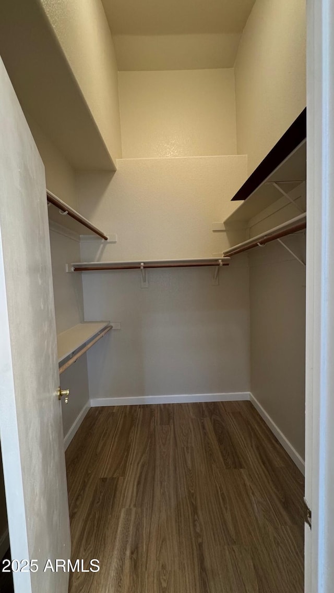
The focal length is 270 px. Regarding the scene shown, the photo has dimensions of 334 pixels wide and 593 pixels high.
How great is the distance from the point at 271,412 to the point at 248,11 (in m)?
3.22

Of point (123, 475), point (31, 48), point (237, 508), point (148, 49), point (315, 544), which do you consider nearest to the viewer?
point (315, 544)

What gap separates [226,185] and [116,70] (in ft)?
5.02

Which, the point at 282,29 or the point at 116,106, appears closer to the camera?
the point at 282,29

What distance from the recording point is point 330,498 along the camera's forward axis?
0.47m

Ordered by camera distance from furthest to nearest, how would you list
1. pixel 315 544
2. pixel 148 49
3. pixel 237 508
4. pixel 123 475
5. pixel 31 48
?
pixel 148 49, pixel 123 475, pixel 237 508, pixel 31 48, pixel 315 544

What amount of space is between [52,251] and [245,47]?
237cm

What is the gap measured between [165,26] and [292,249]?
222 centimetres

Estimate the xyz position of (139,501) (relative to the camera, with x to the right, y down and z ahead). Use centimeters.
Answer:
(-15, 115, 150)

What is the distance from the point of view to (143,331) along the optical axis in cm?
258

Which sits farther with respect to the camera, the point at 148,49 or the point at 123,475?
the point at 148,49

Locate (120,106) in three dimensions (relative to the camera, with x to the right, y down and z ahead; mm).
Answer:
(-459, -1891, 2656)

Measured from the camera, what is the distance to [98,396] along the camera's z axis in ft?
8.63

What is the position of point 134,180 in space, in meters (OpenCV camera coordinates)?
(-0.30, -1.08, 2.46)

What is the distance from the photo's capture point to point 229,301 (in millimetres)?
2568

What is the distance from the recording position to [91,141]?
1925 millimetres

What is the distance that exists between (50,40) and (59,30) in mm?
103

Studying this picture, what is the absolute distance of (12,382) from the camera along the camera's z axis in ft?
1.83

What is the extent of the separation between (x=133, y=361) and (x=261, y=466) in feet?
4.47

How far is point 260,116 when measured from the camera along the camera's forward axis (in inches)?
79.7

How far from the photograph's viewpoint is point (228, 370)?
2.62 m

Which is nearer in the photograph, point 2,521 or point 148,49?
point 2,521

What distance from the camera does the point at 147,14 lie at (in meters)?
2.16
